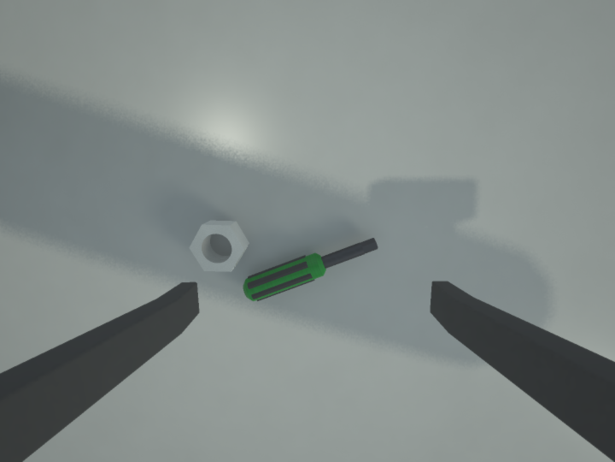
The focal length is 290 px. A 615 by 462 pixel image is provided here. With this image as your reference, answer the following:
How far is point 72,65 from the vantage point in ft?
0.62

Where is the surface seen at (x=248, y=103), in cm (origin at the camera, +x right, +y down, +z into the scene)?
(-3.9, -8.3, 19.3)

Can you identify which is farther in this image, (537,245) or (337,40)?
(537,245)

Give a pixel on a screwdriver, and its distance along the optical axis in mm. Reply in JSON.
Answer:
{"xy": [300, 271], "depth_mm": 198}

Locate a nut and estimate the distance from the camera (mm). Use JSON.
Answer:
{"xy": [209, 254], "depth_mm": 206}

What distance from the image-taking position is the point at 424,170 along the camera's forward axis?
200mm

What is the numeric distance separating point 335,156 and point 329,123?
2.2 centimetres

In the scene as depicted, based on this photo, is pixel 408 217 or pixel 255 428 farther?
pixel 255 428

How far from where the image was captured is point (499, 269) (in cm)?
21.4

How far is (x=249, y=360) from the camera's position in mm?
232

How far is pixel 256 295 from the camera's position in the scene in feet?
0.66

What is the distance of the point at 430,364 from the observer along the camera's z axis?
231 millimetres

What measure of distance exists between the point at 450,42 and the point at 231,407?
1.016 ft

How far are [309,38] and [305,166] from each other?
0.08 m

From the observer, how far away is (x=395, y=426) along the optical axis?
0.24 meters

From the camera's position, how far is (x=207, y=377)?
0.24 m

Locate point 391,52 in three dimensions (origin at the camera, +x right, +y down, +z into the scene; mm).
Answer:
(53, -113, 186)

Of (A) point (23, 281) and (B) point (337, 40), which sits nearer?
(B) point (337, 40)

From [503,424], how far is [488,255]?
14.7 centimetres
